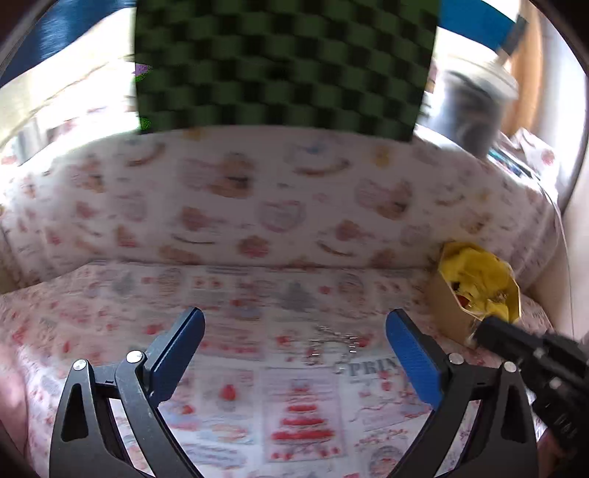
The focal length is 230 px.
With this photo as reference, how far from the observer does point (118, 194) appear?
146mm

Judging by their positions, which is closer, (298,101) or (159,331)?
(298,101)

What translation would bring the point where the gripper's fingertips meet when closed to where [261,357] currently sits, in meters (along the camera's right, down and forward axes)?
(-0.023, 0.047, 0.019)

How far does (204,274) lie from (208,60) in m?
0.175

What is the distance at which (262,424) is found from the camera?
0.112m

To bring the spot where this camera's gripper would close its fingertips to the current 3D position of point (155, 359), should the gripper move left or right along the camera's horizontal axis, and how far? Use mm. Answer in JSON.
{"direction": "left", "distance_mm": 50}

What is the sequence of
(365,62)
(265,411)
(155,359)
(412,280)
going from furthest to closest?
(412,280) > (265,411) > (365,62) > (155,359)

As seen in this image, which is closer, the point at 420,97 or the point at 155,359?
the point at 155,359

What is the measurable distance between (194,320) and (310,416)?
10.2 centimetres

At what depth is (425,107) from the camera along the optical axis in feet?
0.666

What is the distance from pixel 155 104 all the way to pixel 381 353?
0.233 meters

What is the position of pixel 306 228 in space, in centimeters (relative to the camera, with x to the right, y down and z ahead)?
(1.1, -1.4, 18.9)

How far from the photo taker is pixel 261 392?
0.129 m

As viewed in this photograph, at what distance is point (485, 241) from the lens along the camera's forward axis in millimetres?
216

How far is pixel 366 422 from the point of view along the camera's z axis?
0.116 meters

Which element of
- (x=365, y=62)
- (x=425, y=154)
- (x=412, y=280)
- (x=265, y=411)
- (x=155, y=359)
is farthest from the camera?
(x=412, y=280)

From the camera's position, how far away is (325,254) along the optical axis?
0.212 metres

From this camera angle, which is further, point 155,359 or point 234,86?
point 234,86

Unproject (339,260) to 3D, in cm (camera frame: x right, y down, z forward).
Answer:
(4.6, 1.5, 21.9)

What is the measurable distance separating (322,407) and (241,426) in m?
0.056

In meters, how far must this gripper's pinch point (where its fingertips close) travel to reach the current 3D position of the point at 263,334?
0.053

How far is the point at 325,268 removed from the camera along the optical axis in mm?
223

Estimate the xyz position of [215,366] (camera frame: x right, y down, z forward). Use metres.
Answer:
(-0.056, 0.086, 0.138)

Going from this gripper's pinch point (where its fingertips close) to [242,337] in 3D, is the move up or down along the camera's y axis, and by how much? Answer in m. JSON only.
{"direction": "down", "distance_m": 0.035}

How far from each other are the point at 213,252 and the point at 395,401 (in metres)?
0.199

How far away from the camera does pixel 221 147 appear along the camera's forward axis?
135 mm

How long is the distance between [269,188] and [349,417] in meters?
0.175
